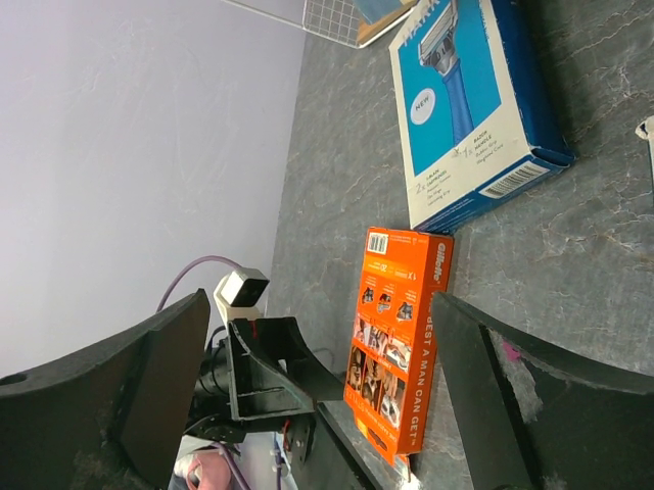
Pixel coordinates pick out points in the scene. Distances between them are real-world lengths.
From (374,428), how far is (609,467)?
12.02 inches

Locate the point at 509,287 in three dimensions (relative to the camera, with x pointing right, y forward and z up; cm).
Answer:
(11.9, 25.6, -2.7)

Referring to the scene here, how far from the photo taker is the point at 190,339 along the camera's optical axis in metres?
0.130

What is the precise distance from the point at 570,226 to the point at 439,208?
80mm

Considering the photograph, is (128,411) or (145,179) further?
(145,179)

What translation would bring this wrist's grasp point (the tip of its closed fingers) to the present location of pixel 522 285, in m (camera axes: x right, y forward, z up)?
(0.125, 0.098, -0.004)

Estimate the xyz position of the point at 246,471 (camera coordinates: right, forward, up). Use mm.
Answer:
(-157, 792, -451)

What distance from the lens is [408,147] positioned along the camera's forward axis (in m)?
0.323

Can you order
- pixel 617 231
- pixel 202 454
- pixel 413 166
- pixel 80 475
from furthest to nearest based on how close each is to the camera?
pixel 202 454, pixel 413 166, pixel 617 231, pixel 80 475

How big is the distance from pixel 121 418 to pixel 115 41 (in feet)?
2.677

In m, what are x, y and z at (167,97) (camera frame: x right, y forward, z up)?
(-0.300, 0.754, 0.282)

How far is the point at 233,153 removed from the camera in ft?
2.666

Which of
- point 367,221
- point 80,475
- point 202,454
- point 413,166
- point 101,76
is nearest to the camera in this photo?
point 80,475

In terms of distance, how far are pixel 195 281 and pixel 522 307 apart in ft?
2.309

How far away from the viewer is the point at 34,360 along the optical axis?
753 millimetres

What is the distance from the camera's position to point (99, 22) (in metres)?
0.698

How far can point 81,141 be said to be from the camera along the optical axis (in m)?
0.719

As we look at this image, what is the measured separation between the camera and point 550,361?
82 millimetres

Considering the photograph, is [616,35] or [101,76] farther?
[101,76]

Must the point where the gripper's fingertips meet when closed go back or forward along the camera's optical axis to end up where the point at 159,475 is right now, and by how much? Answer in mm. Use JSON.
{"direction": "back", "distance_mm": 43}

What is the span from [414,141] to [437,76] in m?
0.050

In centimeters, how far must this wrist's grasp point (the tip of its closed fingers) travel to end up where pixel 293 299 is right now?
50.9

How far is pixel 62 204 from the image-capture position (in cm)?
72.6

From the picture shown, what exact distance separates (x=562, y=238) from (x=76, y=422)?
0.788 ft

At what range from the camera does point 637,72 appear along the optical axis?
0.198 m

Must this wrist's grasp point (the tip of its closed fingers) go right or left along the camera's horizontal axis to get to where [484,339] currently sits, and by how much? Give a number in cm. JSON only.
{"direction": "right", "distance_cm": 4.3}

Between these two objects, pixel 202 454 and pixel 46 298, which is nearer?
pixel 46 298
